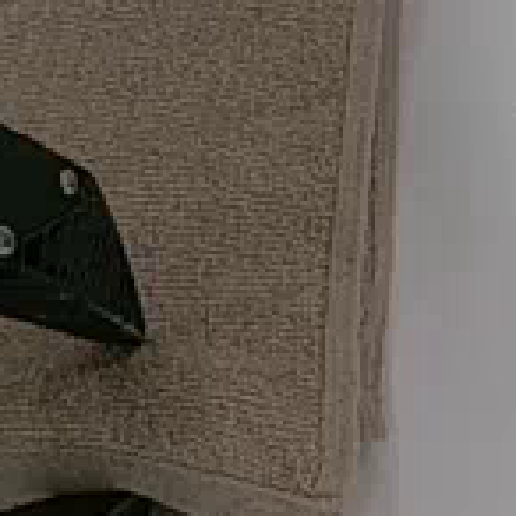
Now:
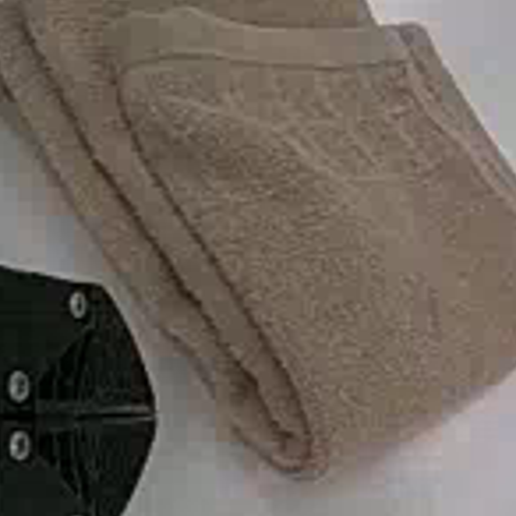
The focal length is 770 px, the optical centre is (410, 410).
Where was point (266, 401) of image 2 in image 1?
moved
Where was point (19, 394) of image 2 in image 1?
moved
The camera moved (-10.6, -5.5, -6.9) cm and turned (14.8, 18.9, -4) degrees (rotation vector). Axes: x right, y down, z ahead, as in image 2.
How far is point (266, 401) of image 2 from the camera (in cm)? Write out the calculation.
In image 1: it moved, so can't triangulate
Depth by eye ≈ 26.7 cm
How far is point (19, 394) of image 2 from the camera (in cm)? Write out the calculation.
In image 1: it moved, so can't triangulate
Depth by eye ≈ 15.9 cm
